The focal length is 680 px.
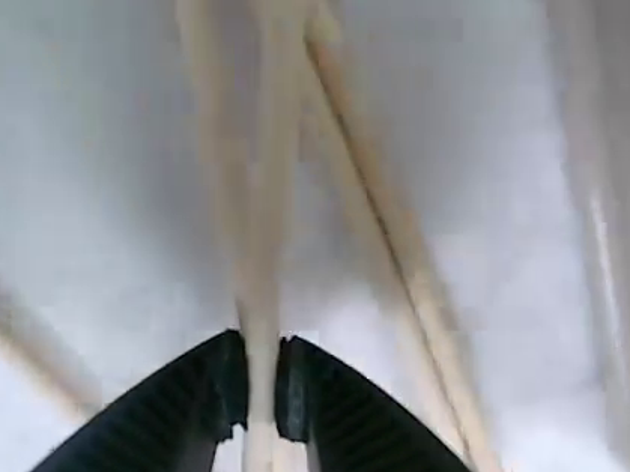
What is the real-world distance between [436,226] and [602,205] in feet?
0.099

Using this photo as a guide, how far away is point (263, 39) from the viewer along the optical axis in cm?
11.1

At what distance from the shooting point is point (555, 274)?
0.132 meters

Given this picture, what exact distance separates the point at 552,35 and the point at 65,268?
0.093 meters

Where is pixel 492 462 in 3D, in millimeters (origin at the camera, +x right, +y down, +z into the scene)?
(38, 49, 147)

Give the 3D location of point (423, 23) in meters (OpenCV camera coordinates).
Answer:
(0.018, -0.035, 0.114)

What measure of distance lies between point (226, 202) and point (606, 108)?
2.66 inches

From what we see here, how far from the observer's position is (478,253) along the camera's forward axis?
12.9cm

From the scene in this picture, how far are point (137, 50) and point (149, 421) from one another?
60 millimetres

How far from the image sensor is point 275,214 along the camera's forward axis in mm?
122

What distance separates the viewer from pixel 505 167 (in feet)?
0.406

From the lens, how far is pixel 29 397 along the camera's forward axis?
13.0 cm

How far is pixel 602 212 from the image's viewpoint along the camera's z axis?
0.419 ft

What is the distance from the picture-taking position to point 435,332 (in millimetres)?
134

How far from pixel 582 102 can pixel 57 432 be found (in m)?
0.117

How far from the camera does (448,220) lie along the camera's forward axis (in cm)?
12.7

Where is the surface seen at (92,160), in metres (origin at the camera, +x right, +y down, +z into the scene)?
(-0.038, -0.013, 0.115)

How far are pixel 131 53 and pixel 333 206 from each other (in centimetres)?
4.3
